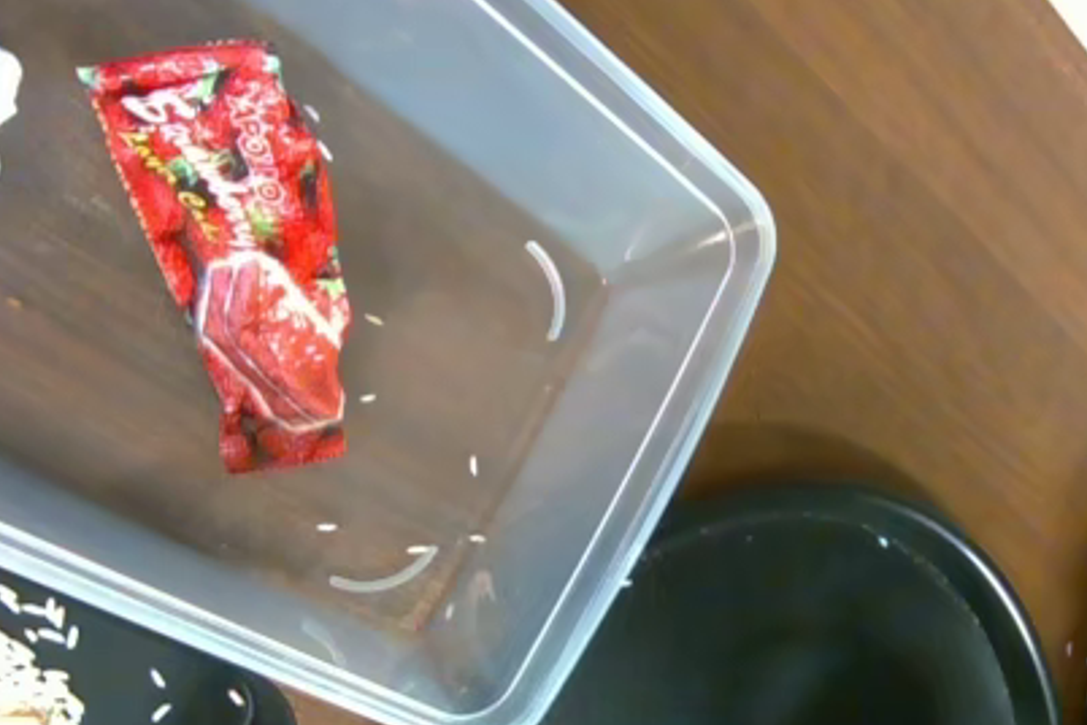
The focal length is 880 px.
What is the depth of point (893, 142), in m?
0.43
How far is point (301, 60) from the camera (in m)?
0.29
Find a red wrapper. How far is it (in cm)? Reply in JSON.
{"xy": [214, 144], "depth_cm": 27.2}
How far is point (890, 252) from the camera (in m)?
0.43
